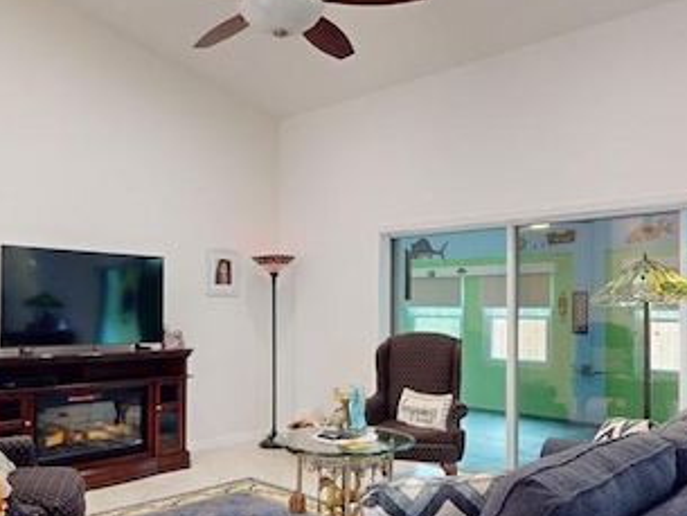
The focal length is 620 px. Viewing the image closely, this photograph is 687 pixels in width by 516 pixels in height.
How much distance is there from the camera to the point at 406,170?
18.0 feet

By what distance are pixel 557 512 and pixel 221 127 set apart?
539 centimetres

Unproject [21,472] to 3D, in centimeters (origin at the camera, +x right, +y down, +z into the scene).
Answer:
(-155, 104, 288)

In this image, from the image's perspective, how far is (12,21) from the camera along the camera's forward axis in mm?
4820

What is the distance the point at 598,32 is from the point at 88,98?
3.94 metres

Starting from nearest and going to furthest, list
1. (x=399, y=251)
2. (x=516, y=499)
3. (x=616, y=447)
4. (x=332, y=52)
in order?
(x=516, y=499) < (x=616, y=447) < (x=332, y=52) < (x=399, y=251)

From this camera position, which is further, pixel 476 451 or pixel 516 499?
pixel 476 451

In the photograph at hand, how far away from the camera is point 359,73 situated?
17.9 feet

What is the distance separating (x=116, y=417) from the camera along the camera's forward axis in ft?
15.9

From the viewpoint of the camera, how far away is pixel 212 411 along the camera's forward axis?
5.78 meters

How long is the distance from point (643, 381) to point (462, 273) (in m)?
1.79

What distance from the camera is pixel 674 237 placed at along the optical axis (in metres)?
4.14

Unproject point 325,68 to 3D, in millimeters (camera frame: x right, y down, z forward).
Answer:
(-156, -1617, 5490)

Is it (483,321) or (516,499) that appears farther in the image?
(483,321)

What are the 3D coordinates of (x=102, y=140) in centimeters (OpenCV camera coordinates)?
(-201, -96, 524)

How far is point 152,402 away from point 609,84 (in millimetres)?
4161

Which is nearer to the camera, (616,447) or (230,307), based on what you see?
(616,447)

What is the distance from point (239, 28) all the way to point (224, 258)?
289 centimetres

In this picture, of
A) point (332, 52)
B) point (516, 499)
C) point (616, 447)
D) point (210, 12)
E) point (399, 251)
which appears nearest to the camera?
point (516, 499)

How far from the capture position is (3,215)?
4.63 m

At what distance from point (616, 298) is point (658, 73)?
60.7 inches

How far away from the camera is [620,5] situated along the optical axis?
4.16m

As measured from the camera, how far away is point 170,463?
16.1 feet
